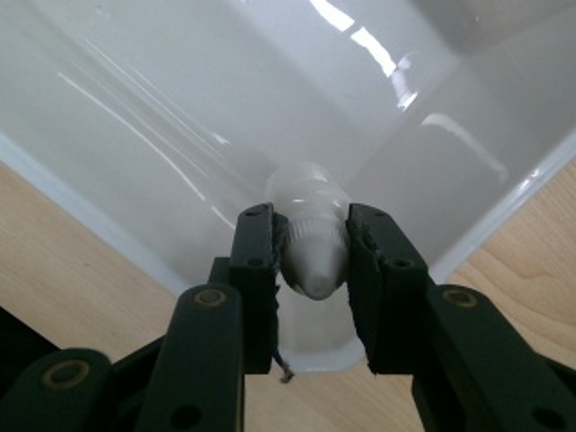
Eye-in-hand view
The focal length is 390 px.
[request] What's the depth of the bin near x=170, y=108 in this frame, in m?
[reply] Roughly 0.221 meters.
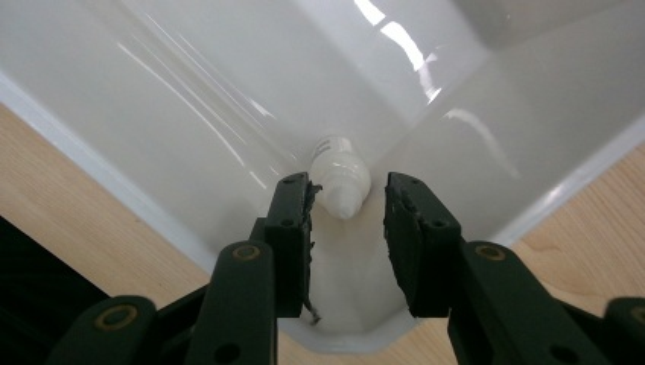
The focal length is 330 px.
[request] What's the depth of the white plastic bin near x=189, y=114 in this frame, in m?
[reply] Roughly 0.200 meters.
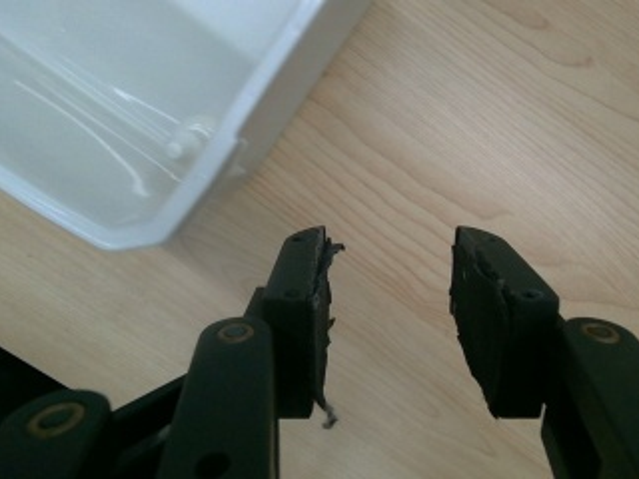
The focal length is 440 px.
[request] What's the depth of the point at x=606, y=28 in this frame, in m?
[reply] Roughly 0.230 meters.
